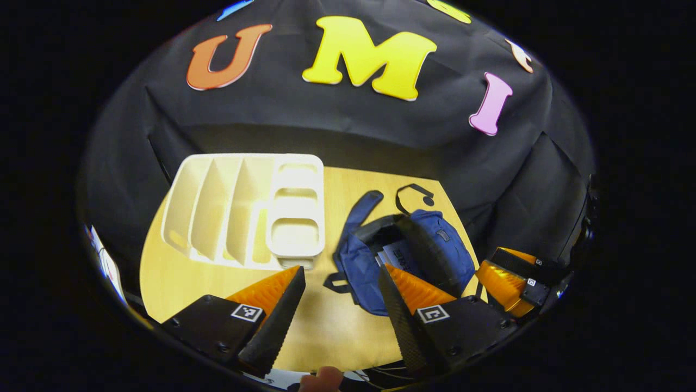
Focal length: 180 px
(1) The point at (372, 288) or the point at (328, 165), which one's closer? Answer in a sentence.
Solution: Between the point at (328, 165) and the point at (372, 288), the one more in the foreground is the point at (372, 288).
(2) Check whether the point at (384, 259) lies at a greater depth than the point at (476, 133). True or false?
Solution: false
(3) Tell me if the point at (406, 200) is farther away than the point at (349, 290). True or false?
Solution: true
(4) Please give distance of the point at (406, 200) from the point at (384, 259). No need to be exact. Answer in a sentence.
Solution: The distance from the point at (406, 200) to the point at (384, 259) is 28 centimetres.
